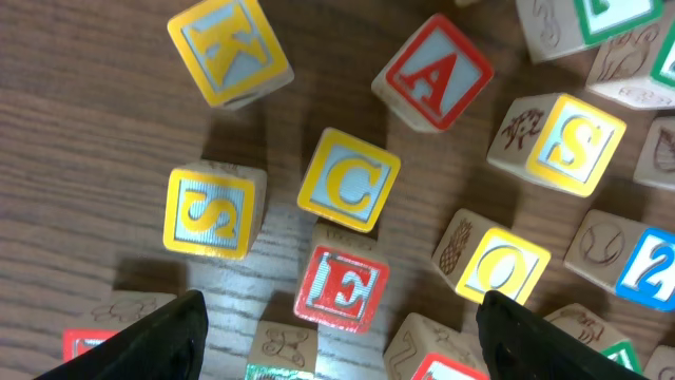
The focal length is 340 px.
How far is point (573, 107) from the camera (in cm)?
12.2
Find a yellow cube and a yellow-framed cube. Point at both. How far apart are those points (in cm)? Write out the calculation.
Yellow cube: at (352, 172), depth ≈ 12.1 cm
Yellow-framed cube: at (222, 33), depth ≈ 10.9 cm
Offset in the image plane ≈ 6.1 cm
Depth offset = 12.1 - 10.9 = 1.2 cm
Total distance = √(offset in the image plane² + depth offset²) = √(6.1² + 1.2²) = 6.2 cm
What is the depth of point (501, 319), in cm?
8.3
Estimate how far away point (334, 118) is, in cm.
14.7
